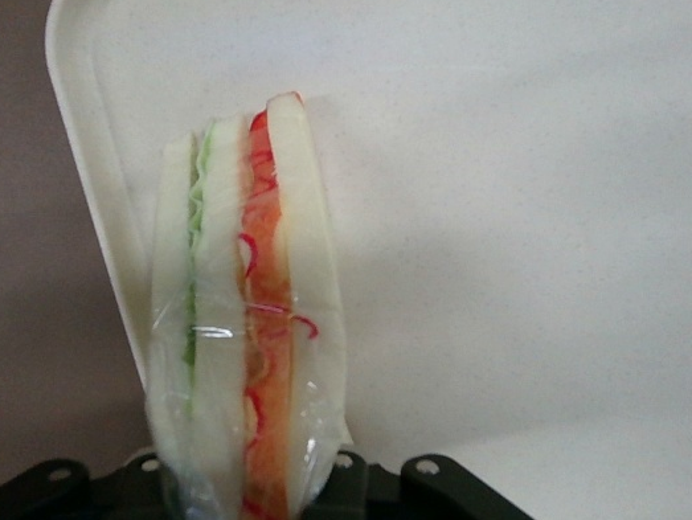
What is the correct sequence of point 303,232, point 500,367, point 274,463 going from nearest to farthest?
1. point 274,463
2. point 303,232
3. point 500,367

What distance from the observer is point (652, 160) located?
18.0 centimetres

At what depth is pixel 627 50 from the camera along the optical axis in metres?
0.17

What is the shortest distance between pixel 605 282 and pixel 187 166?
0.15 meters

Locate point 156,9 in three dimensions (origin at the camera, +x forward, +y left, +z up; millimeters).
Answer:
(175, 66, 87)

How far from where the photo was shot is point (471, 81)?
177 mm

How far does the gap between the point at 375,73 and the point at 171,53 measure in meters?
0.07

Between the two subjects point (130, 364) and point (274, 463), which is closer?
point (274, 463)

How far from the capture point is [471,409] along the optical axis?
0.648 ft

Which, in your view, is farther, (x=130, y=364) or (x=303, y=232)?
(x=130, y=364)

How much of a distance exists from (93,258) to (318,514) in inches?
5.75

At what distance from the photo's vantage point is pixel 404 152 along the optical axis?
0.595ft

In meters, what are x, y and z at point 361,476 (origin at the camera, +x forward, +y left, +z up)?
(0.112, -0.003, -0.047)

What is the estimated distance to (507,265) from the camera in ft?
0.61

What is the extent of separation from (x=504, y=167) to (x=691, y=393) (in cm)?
11.0

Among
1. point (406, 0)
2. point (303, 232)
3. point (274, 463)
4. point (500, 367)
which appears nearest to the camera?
point (274, 463)

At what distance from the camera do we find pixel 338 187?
7.26 inches

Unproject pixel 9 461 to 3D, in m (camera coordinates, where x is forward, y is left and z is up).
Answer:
(0.212, 0.143, -0.086)

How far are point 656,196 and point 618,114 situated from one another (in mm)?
32

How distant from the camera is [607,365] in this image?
0.634ft

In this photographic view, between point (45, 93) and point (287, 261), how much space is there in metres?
0.13

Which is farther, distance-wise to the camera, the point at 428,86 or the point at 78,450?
the point at 78,450

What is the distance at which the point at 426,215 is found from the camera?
185 millimetres
